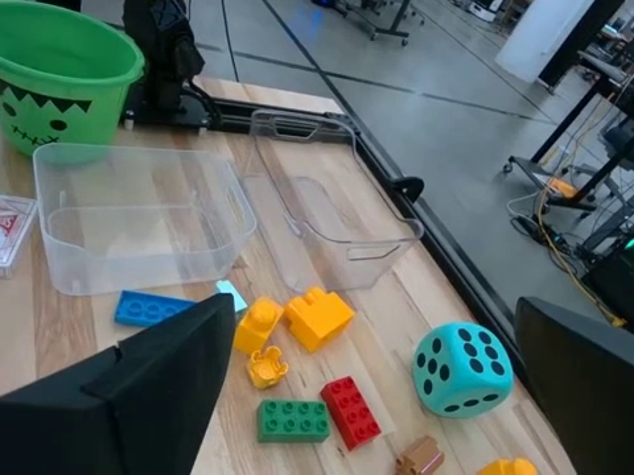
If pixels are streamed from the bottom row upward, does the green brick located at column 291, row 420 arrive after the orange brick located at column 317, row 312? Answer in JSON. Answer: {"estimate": "no"}
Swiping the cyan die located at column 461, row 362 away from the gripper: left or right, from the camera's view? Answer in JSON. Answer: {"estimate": "right"}
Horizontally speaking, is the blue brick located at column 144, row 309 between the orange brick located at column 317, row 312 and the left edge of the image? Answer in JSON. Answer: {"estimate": "yes"}
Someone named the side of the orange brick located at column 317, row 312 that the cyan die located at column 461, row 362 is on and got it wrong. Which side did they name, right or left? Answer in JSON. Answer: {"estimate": "left"}
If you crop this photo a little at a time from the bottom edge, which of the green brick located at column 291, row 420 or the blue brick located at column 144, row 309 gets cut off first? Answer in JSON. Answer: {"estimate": "the green brick"}
